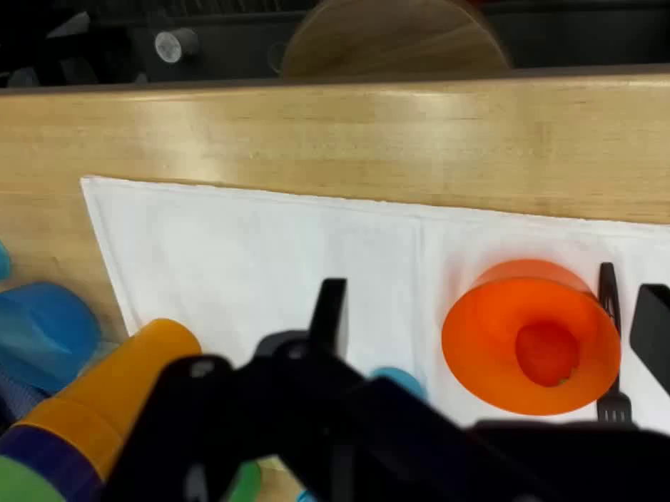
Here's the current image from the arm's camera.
### The orange bowl at (529, 331) would fall on which page of a book spread, right or left, if the image is printed as-is?
right

### If the orange bowl at (529, 331) were pushed a little toward the right edge of the frame, would it get farther from the centre?
yes

### Would cropping away the left half of the photo leave the part of the white cloth at (221, 254) in it?
no

